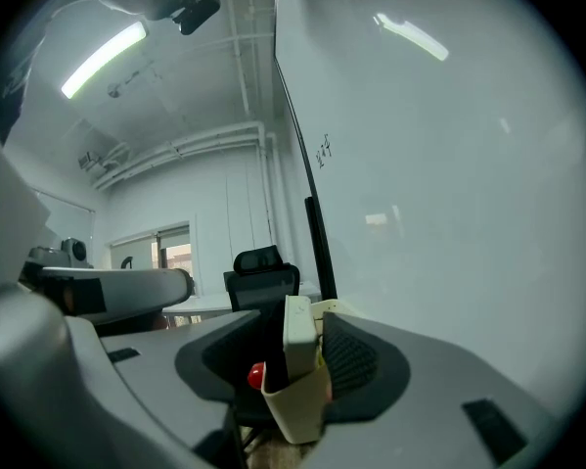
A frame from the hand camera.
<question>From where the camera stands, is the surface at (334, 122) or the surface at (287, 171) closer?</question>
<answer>the surface at (334, 122)</answer>
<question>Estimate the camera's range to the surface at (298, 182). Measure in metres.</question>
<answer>about 1.90 meters</answer>
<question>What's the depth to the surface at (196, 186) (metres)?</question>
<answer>about 1.89 meters</answer>
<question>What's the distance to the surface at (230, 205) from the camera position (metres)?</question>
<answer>about 1.89 meters</answer>
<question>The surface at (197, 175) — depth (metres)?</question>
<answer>about 1.92 meters</answer>
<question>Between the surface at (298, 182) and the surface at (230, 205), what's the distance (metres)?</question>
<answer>about 0.96 meters</answer>
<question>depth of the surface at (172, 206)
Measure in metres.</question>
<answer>about 1.83 meters</answer>
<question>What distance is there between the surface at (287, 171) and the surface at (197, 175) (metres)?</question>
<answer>about 1.36 meters</answer>
